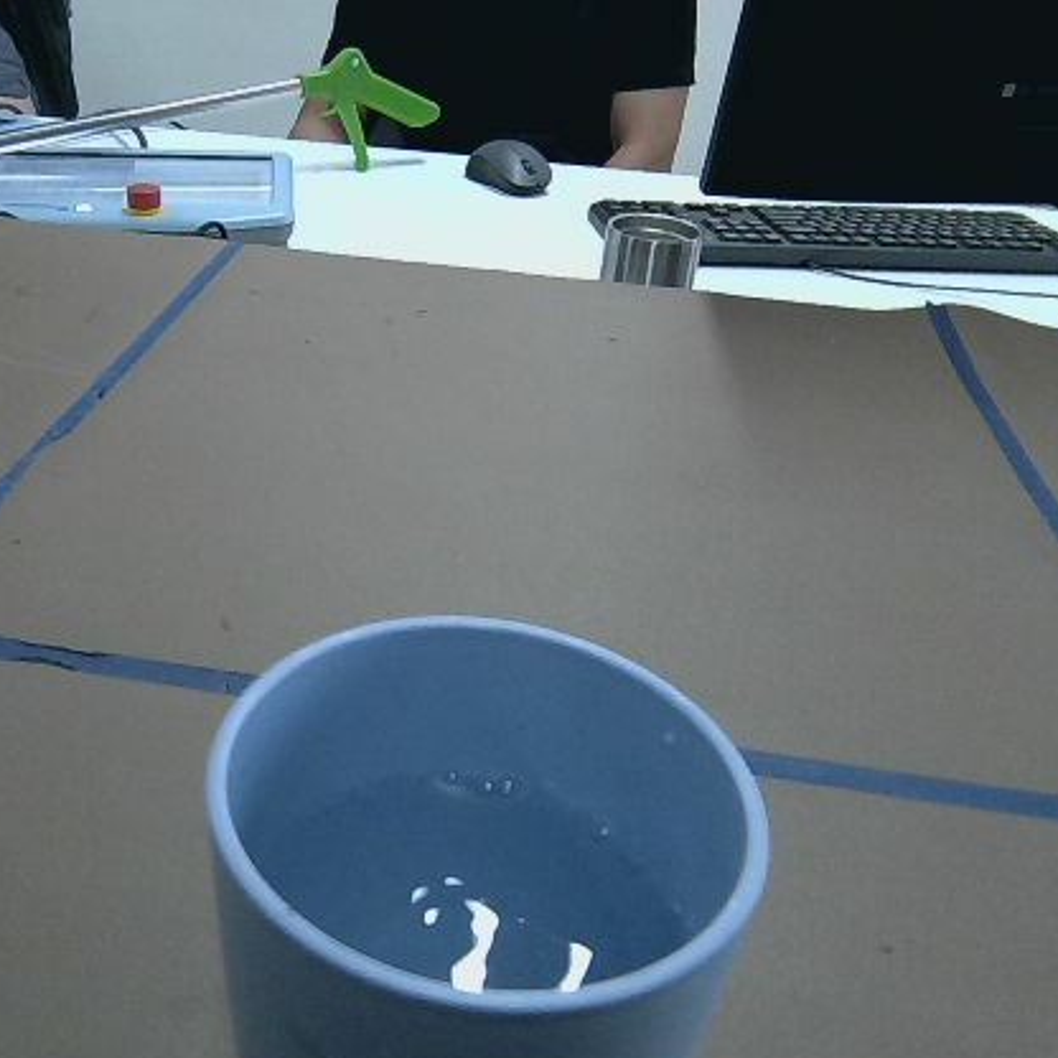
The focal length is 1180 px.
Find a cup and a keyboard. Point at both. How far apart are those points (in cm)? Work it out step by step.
Cup: pixel (494, 843), depth ≈ 20.7 cm
Keyboard: pixel (759, 235), depth ≈ 105.4 cm
Difference in the image plane ≈ 45.3 cm
Depth difference = 105.4 - 20.7 = 84.7 cm
Total distance = sqrt(difference in the image plane^2 + depth difference^2) = sqrt(45.3^2 + 84.7^2) = 96.1 cm
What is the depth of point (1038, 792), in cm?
32.5
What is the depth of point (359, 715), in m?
0.200
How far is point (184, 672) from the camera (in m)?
0.351
